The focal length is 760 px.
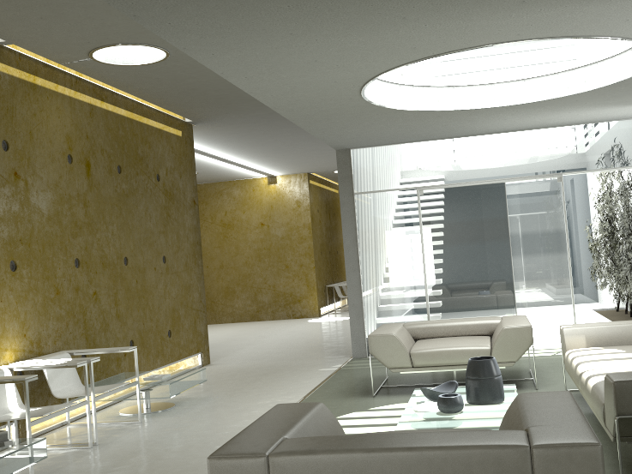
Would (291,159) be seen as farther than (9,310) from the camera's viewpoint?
Yes

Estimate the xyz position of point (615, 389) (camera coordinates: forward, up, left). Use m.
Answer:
(3.76, -0.76, -1.50)

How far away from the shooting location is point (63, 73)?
7364 millimetres

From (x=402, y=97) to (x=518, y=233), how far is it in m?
2.88

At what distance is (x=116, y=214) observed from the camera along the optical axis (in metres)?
8.18

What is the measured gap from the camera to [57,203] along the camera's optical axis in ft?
23.2

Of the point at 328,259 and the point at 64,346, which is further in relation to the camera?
the point at 328,259

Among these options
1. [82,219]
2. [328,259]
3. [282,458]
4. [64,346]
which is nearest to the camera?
[282,458]

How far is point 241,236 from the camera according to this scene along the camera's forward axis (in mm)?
17635

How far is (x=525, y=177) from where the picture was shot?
929cm

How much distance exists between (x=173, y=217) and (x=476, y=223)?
381cm

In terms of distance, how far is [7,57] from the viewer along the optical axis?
21.4ft

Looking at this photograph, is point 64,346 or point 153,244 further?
point 153,244

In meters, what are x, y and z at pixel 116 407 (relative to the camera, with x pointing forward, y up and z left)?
(7.61, -1.69, 1.98)

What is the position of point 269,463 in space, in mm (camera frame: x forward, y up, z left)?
(2911, -863, 176)

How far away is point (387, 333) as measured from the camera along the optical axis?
695cm

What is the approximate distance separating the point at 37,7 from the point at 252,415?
369cm

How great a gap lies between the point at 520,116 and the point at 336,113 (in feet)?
7.44

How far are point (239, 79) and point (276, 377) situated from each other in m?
4.06

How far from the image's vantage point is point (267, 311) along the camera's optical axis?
57.3ft

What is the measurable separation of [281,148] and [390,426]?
832 cm

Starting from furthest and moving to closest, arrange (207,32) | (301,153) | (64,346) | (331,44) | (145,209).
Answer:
(301,153), (145,209), (64,346), (331,44), (207,32)

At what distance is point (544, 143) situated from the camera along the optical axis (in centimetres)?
930
